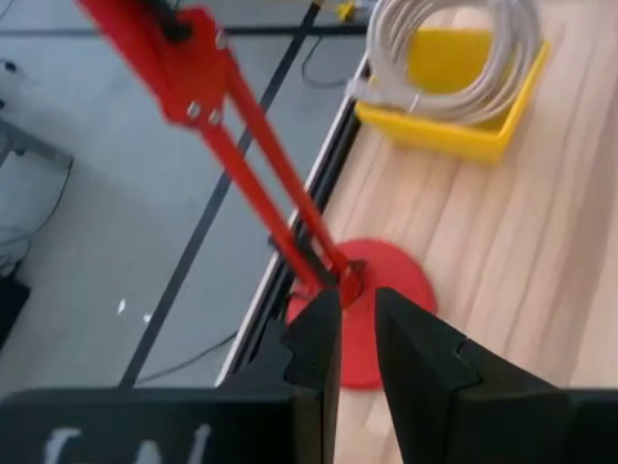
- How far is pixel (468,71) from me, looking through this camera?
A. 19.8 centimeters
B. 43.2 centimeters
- B. 43.2 centimeters
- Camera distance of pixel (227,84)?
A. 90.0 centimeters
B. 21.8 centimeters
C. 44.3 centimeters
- B. 21.8 centimeters
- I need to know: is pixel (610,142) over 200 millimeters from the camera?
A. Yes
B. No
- A. Yes
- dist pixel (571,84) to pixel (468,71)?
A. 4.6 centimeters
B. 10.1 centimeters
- B. 10.1 centimeters
